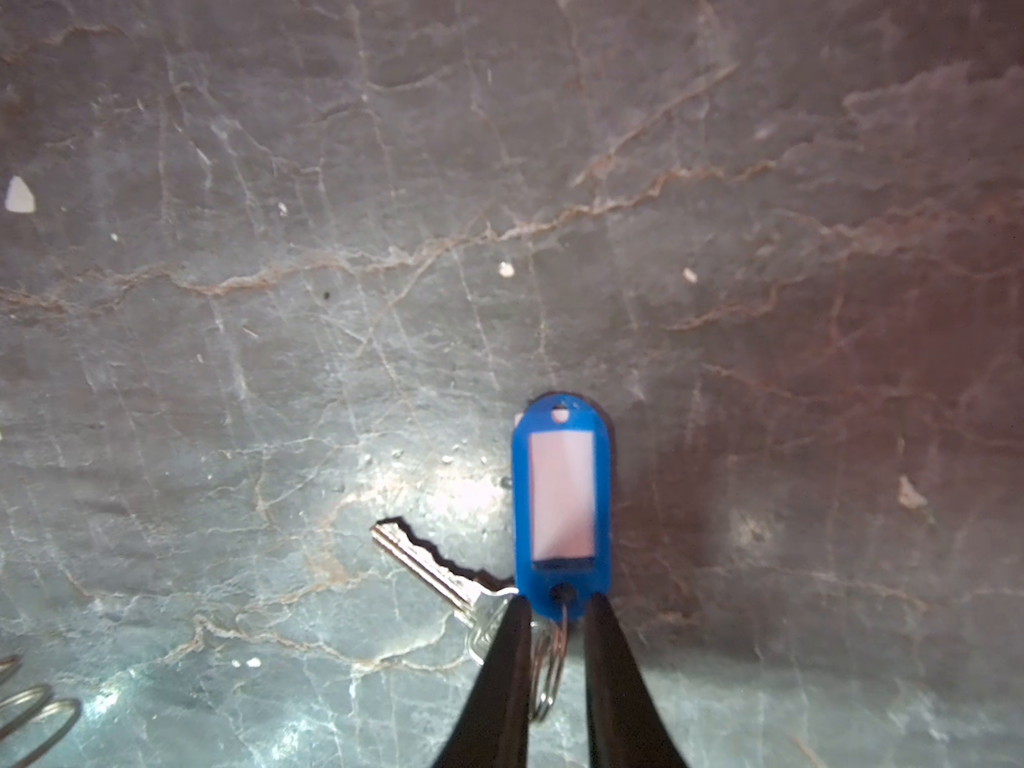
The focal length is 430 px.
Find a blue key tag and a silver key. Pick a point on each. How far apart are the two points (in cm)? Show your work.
Blue key tag: at (561, 438), depth ≈ 9.5 cm
Silver key: at (480, 603), depth ≈ 10.8 cm
Offset in the image plane ≈ 4.5 cm
Depth offset = 10.8 - 9.5 = 1.3 cm
Total distance = √(offset in the image plane² + depth offset²) = √(4.5² + 1.3²) = 4.7 cm
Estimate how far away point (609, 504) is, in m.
0.098
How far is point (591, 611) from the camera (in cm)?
9.0
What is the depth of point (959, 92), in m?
0.076
